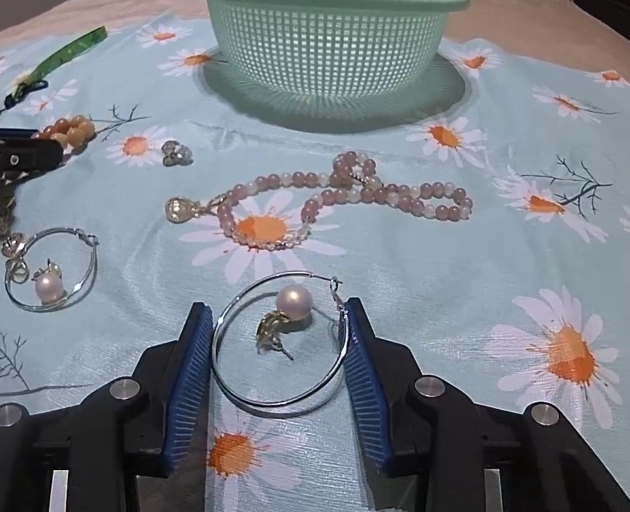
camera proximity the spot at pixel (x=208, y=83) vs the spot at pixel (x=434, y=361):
The spot at pixel (x=434, y=361)
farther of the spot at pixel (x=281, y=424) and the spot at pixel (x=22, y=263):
The spot at pixel (x=22, y=263)
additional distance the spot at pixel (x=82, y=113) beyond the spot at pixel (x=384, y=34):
0.036 m
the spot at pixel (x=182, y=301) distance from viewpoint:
0.137 m
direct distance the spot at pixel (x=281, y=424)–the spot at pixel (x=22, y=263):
0.131 m
